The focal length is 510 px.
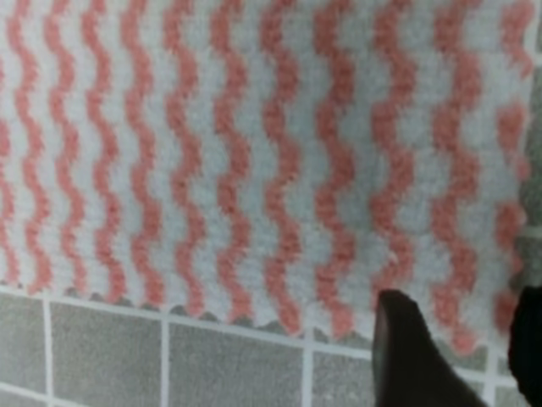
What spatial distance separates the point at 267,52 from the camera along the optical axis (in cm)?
13.5

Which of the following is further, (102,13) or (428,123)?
(102,13)

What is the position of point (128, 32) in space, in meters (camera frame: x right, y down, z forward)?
(-0.038, -0.053, 0.150)

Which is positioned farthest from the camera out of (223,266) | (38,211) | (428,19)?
(38,211)

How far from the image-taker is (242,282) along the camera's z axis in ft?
0.494

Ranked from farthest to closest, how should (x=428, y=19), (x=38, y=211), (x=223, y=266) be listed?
(x=38, y=211)
(x=223, y=266)
(x=428, y=19)

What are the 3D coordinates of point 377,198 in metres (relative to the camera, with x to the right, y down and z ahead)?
(0.029, -0.005, 0.132)

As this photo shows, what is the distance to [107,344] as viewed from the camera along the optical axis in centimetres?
17.5

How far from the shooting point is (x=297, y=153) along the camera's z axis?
5.40 inches

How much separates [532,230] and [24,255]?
0.157 meters

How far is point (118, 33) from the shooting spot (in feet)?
0.496

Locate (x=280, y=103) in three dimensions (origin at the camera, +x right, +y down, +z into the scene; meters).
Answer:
(0.005, -0.030, 0.136)

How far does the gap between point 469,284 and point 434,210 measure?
20mm

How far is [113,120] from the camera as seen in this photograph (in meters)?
0.157

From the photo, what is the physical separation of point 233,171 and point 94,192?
49mm

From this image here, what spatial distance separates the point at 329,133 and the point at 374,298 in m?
0.045

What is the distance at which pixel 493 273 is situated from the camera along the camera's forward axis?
12.5 centimetres

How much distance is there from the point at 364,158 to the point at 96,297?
10.0cm

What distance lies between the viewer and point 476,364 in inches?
5.21

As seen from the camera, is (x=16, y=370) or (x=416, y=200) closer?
(x=416, y=200)

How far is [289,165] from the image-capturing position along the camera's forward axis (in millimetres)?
139

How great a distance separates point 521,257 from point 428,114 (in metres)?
0.040

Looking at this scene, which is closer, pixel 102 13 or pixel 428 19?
pixel 428 19
